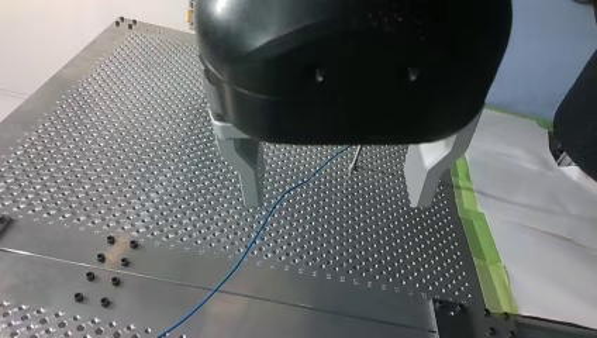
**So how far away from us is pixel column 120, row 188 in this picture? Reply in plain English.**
From the viewpoint of this photo, pixel column 120, row 188 is 64.1 centimeters away.

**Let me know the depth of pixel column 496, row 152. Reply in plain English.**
Relative to the camera, pixel column 496, row 152 sits at a depth of 96.9 centimeters.

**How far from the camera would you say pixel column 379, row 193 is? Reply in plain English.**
Seen from the camera, pixel column 379, row 193 lies at a depth of 76.1 centimeters.

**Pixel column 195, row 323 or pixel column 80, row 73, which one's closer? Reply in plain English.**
From the camera's viewpoint, the closer of pixel column 80, row 73 and pixel column 195, row 323 is pixel column 195, row 323.

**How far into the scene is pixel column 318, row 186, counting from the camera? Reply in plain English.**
The distance from the camera to pixel column 318, row 186 is 73.9 centimeters.

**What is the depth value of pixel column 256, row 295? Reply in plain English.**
From the lens, pixel column 256, row 295 is about 55.3 centimeters away.

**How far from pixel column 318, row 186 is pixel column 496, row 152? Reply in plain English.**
The direct distance between pixel column 496, row 152 and pixel column 318, row 186 works out to 47.4 centimeters.

